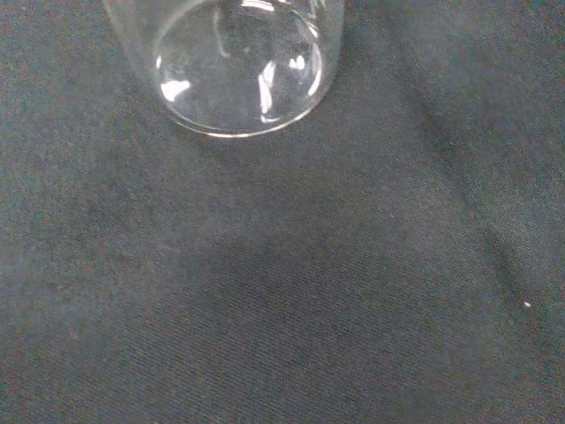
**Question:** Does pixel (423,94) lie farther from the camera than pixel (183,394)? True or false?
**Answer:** true

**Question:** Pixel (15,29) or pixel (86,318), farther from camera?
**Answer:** pixel (15,29)

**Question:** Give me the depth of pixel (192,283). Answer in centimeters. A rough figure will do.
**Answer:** 15 cm

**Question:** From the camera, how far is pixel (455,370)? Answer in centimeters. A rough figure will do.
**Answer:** 13 cm

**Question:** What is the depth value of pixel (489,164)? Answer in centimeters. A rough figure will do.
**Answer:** 16 cm

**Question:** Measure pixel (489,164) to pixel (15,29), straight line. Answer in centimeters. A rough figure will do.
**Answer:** 17 cm

